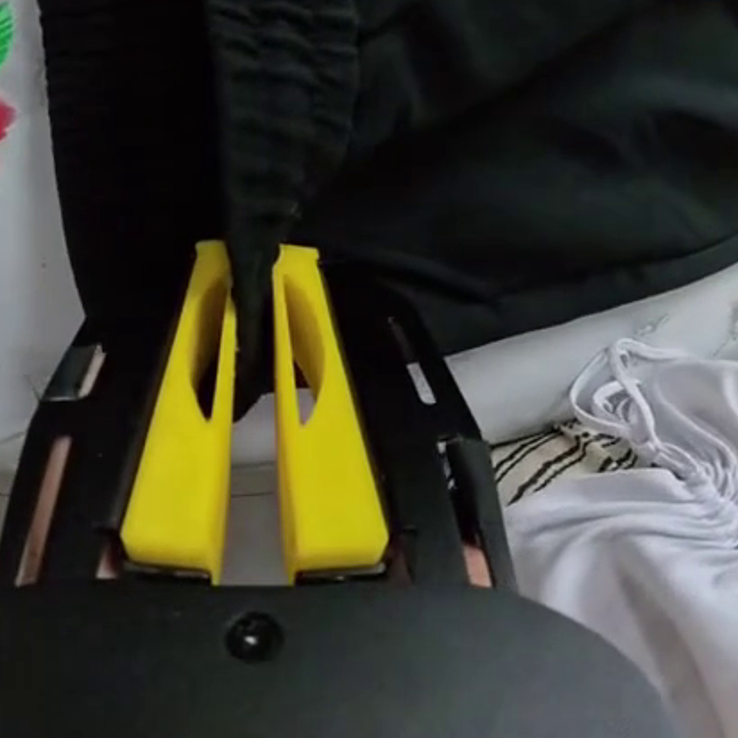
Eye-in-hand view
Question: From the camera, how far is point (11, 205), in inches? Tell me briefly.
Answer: It's about 6.5 inches away.

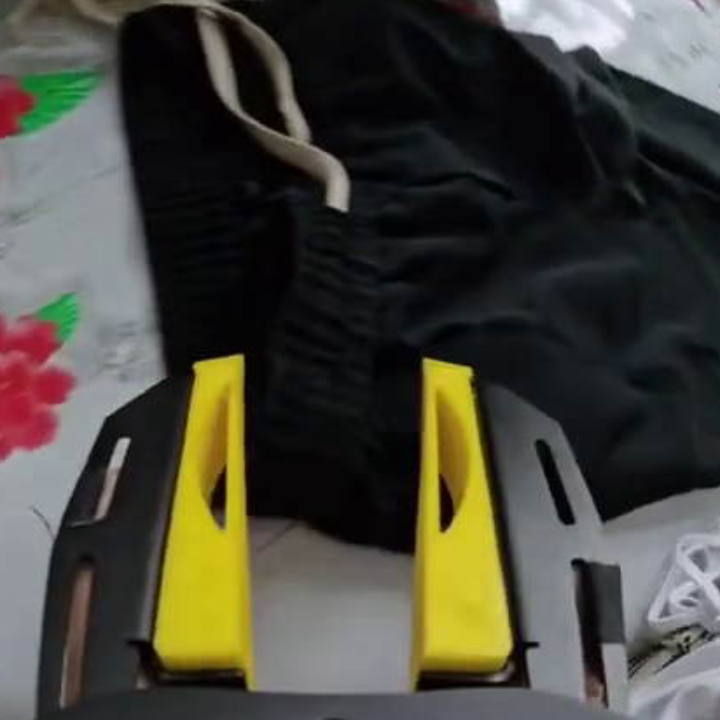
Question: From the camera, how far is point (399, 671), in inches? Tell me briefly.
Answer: It's about 8.2 inches away.

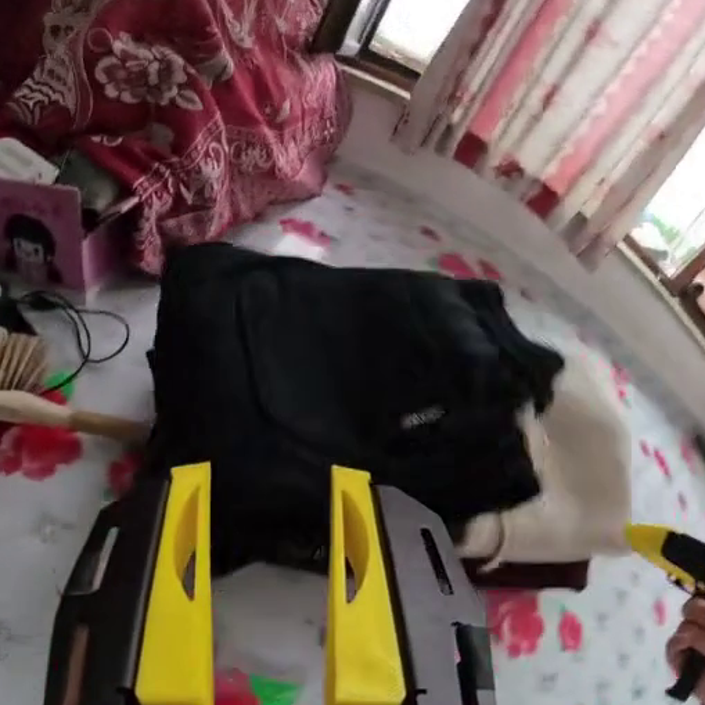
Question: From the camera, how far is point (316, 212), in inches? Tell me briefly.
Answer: It's about 45.3 inches away.

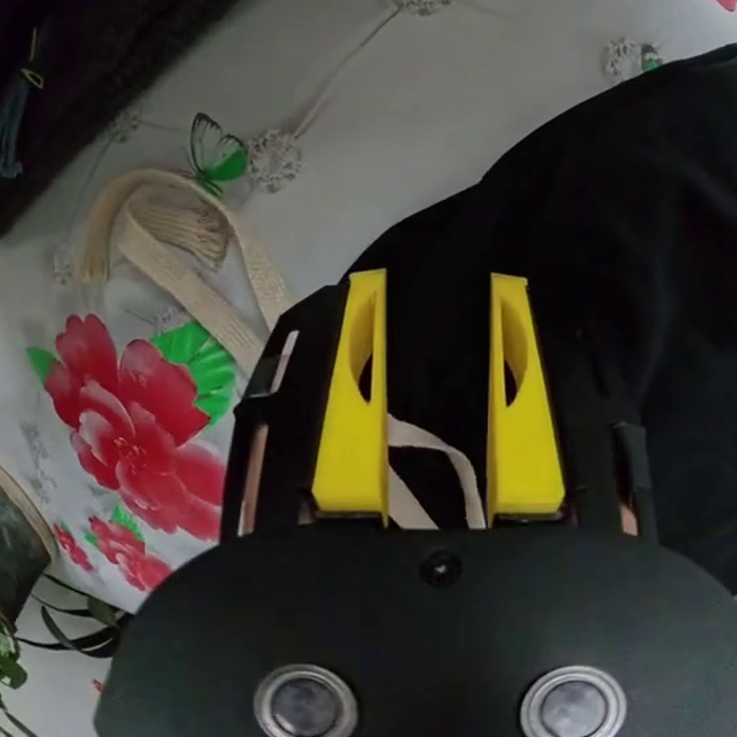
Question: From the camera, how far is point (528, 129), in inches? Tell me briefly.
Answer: It's about 5.5 inches away.

